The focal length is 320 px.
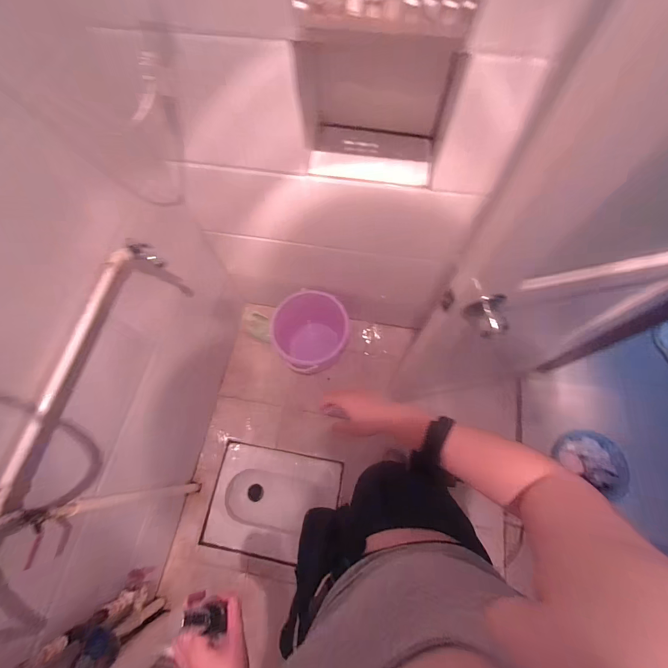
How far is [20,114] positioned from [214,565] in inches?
62.40

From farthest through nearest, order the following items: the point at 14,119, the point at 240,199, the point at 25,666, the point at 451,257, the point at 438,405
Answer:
the point at 438,405
the point at 451,257
the point at 240,199
the point at 25,666
the point at 14,119

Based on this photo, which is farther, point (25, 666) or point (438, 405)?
point (438, 405)

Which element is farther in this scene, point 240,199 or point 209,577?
point 209,577

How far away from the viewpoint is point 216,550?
1.393 m

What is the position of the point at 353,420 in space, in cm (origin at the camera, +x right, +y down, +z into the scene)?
(9.7, 41.8, 157.4)

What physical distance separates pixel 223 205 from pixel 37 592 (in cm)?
113.5

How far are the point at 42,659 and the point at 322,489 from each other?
38.65 inches

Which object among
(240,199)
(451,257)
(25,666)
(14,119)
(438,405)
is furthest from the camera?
(438,405)

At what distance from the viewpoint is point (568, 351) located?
141.1 cm

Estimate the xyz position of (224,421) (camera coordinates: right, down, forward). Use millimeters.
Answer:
(-547, 436, 1618)

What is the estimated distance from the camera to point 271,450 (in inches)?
61.25

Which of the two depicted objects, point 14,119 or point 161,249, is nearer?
point 14,119

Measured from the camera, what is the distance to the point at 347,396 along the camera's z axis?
1.587m

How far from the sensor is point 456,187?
82.2 cm

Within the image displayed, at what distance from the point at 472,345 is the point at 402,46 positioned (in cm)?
119.2

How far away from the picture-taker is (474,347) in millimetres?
1554

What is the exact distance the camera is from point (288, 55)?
0.627 metres

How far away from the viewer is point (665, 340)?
161.8 centimetres

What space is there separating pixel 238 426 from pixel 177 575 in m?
0.627

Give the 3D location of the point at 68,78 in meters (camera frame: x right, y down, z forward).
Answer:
(-0.530, -0.510, 0.646)

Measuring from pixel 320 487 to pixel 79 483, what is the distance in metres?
0.961

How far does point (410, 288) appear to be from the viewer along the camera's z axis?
57.13 inches
